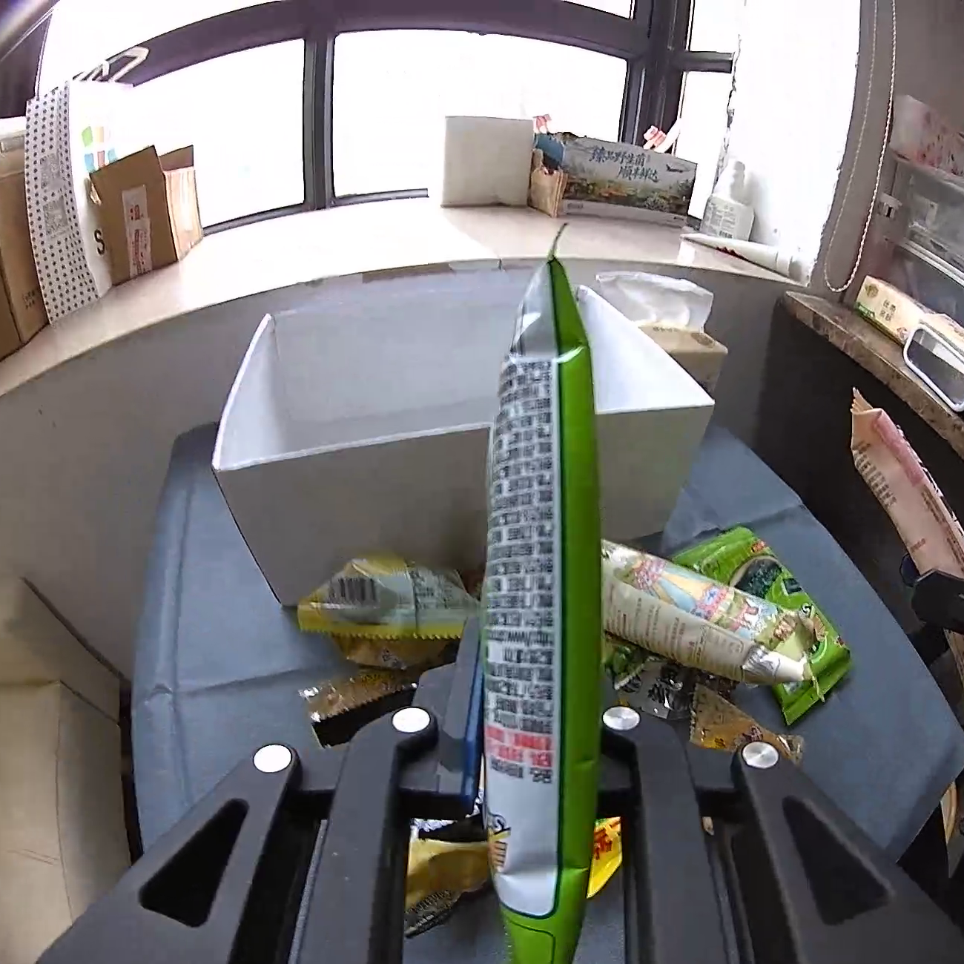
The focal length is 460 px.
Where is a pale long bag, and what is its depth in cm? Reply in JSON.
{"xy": [693, 615], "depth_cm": 19.1}
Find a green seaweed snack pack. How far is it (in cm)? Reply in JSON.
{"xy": [540, 563], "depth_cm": 6.3}
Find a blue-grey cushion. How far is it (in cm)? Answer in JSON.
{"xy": [219, 593], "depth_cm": 27.1}
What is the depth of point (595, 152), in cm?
59.2
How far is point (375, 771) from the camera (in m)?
0.061
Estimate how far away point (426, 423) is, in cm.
40.5
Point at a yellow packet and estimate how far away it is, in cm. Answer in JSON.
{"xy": [390, 601], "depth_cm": 20.8}
